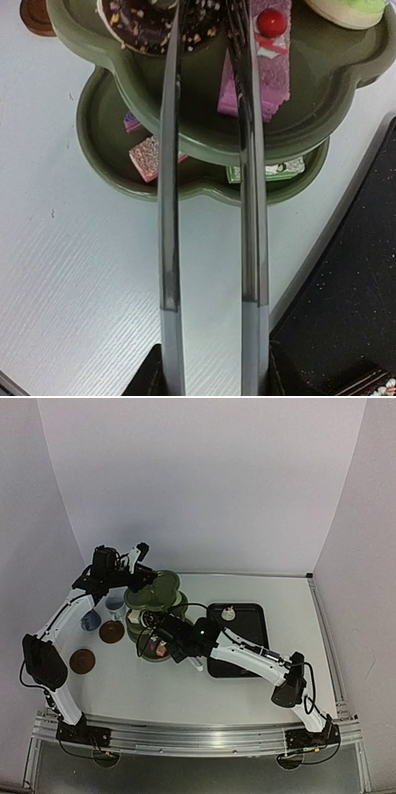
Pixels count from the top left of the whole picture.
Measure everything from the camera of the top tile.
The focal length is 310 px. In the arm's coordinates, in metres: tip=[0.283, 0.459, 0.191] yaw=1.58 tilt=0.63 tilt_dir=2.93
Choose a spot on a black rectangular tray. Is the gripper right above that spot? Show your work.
Black rectangular tray: pixel (372, 290)
Spot straight below the gripper: (217, 358)
Gap right in the image ≈ 0.203 m
Gap up in the image ≈ -0.020 m, ignoring height (the point only appears above the landing spot because of the viewpoint)
Image right, in the arm's axes = (cos(yaw), sin(yaw)) = (cos(1.58), sin(1.58)) = (-0.009, 1.000)
Image up, in the arm's axes = (-sin(yaw), cos(yaw)) = (-1.000, -0.009)
Move = gap right × image right + gap up × image up = 0.203 × (-0.009, 1.000) + (-0.020) × (-1.000, -0.009) = (0.018, 0.203) m
Goal = tip + move = (0.283, 0.459) + (0.018, 0.203) = (0.301, 0.662) m
Distance to move = √(0.018² + 0.203²) = 0.204 m
Lined up (within 0.02 m)? 0.204 ≥ 0.02, so no
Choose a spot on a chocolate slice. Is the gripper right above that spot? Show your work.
Chocolate slice: pixel (363, 394)
Spot straight below the gripper: (217, 358)
Gap right in the image ≈ 0.179 m
Gap up in the image ≈ -0.131 m
Image right, in the arm's axes = (cos(yaw), sin(yaw)) = (cos(1.58), sin(1.58)) = (-0.009, 1.000)
Image up, in the arm's axes = (-sin(yaw), cos(yaw)) = (-1.000, -0.009)
Move = gap right × image right + gap up × image up = 0.179 × (-0.009, 1.000) + (-0.131) × (-1.000, -0.009) = (0.129, 0.180) m
Goal = tip + move = (0.283, 0.459) + (0.129, 0.180) = (0.412, 0.639) m
Distance to move = √(0.129² + 0.180²) = 0.221 m
Lined up (within 0.02 m)? 0.221 ≥ 0.02, so no
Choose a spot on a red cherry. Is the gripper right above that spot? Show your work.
Red cherry: pixel (272, 22)
Spot straight below the gripper: (217, 358)
Gap right in the image ≈ 0.027 m
Gap up in the image ≈ 0.132 m
Image right, in the arm's axes = (cos(yaw), sin(yaw)) = (cos(1.58), sin(1.58)) = (-0.009, 1.000)
Image up, in the arm's axes = (-sin(yaw), cos(yaw)) = (-1.000, -0.009)
Move = gap right × image right + gap up × image up = 0.027 × (-0.009, 1.000) + 0.132 × (-1.000, -0.009) = (-0.132, 0.026) m
Goal = tip + move = (0.283, 0.459) + (-0.132, 0.026) = (0.151, 0.485) m
Distance to move = √((-0.132)² + 0.026²) = 0.135 m
Lined up (within 0.02 m)? 0.135 ≥ 0.02, so no
